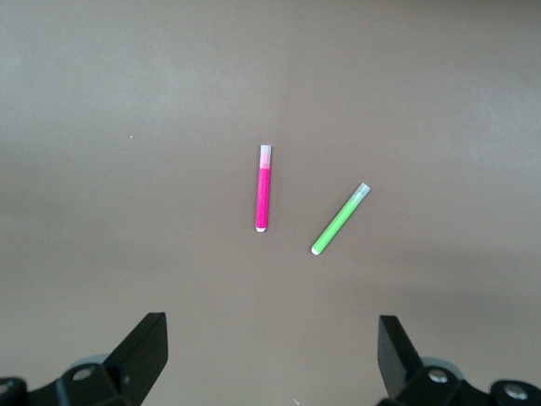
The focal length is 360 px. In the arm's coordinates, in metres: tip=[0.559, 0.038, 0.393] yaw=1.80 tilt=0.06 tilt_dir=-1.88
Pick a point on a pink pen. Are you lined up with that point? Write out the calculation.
Pink pen: pixel (262, 217)
Spot straight below the gripper: (303, 209)
Gap right in the picture ≈ -0.063 m
Gap up in the picture ≈ -0.011 m
Picture right, in the arm's axes = (cos(yaw), sin(yaw)) = (cos(1.80), sin(1.80)) = (-0.227, 0.974)
Picture up, in the arm's axes = (-sin(yaw), cos(yaw)) = (-0.974, -0.227)
Move = gap right × picture right + gap up × picture up = -0.063 × (-0.227, 0.974) + (-0.011) × (-0.974, -0.227) = (0.025, -0.059) m
Goal = tip + move = (0.559, 0.038) + (0.025, -0.059) = (0.584, -0.021) m
Distance to move = √(0.025² + (-0.059)²) = 0.064 m
Lined up (within 0.02 m)? 0.064 ≥ 0.02, so no
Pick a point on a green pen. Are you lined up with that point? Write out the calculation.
Green pen: pixel (360, 192)
Spot straight below the gripper: (303, 209)
Gap right in the picture ≈ 0.088 m
Gap up in the picture ≈ 0.026 m
Picture right, in the arm's axes = (cos(yaw), sin(yaw)) = (cos(1.80), sin(1.80)) = (-0.227, 0.974)
Picture up, in the arm's axes = (-sin(yaw), cos(yaw)) = (-0.974, -0.227)
Move = gap right × picture right + gap up × picture up = 0.088 × (-0.227, 0.974) + 0.026 × (-0.974, -0.227) = (-0.045, 0.080) m
Goal = tip + move = (0.559, 0.038) + (-0.045, 0.080) = (0.514, 0.118) m
Distance to move = √((-0.045)² + 0.080²) = 0.092 m
Lined up (within 0.02 m)? 0.092 ≥ 0.02, so no
